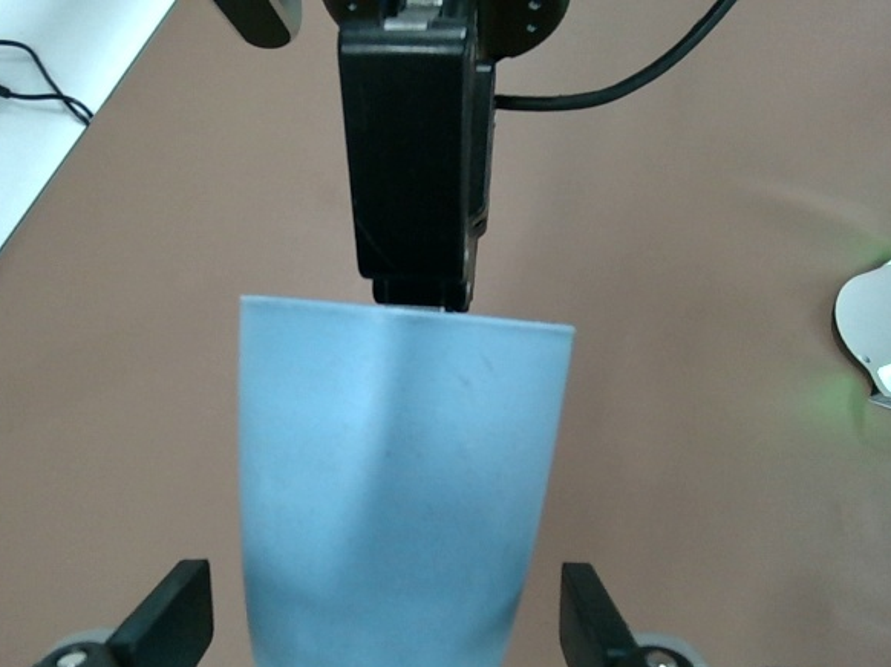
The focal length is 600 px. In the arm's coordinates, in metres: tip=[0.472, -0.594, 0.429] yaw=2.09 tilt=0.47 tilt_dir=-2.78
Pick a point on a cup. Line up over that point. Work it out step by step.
Cup: at (395, 490)
Where the gripper would land: (385, 597)
Offset right in the image ~ 0.002 m
Offset up in the image ~ 0.023 m
Image right, in the arm's axes = (cos(yaw), sin(yaw)) = (cos(2.09), sin(2.09)) = (-0.496, 0.868)
Image up, in the arm's axes = (-sin(yaw), cos(yaw)) = (-0.868, -0.496)
Move = offset right * image right + offset up * image up = 0.002 * (-0.496, 0.868) + 0.023 * (-0.868, -0.496) = (-0.021, -0.010) m
Goal = tip + move = (0.472, -0.594) + (-0.021, -0.010) = (0.451, -0.604) m
Length of the move = sqrt((-0.021)**2 + (-0.010)**2) = 0.023 m
Lined up before the move (within 0.02 m)? 0.023 >= 0.02, so no
